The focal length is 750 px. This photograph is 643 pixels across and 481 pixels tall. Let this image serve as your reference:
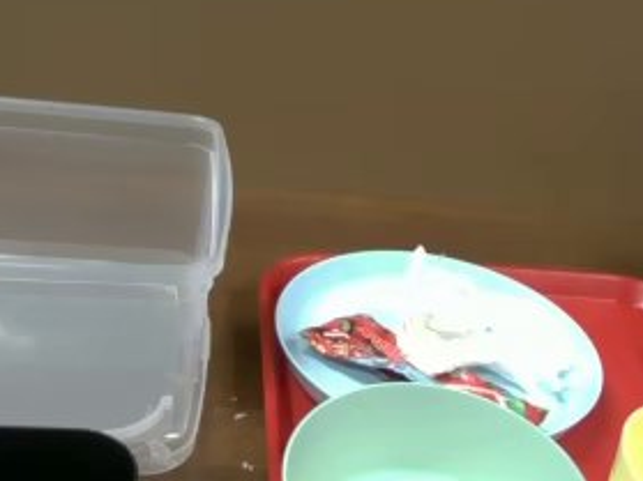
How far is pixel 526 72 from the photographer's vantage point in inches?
23.49

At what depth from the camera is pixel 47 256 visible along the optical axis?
1.544 ft

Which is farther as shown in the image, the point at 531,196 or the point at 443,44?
the point at 531,196

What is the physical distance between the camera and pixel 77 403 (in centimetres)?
35.2

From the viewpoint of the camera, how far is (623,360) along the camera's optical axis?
0.451 meters

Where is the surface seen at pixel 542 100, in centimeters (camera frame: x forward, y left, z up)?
(60.8, -18.1, 11.4)

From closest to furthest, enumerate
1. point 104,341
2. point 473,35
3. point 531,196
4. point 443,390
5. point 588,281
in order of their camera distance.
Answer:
point 443,390 < point 104,341 < point 588,281 < point 473,35 < point 531,196

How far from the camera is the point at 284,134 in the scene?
60.4 cm

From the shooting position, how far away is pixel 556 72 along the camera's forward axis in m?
0.599

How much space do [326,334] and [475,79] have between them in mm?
280

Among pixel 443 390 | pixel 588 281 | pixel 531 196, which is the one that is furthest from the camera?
pixel 531 196

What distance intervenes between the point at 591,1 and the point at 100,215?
0.398 m

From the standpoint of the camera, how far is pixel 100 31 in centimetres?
55.6

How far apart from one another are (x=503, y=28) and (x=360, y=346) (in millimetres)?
301

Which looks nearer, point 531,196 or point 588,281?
point 588,281

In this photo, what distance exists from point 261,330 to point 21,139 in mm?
172

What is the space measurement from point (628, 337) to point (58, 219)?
0.366 meters

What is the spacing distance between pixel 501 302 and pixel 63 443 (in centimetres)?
28.8

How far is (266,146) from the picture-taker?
60.8 cm

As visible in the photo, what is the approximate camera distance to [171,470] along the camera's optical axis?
13.01 inches

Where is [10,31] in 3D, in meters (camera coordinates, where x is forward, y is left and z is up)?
(0.551, 0.223, 0.150)

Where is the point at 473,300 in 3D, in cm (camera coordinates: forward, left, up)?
(47.8, -9.8, -3.9)

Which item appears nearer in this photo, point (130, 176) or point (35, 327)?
point (35, 327)
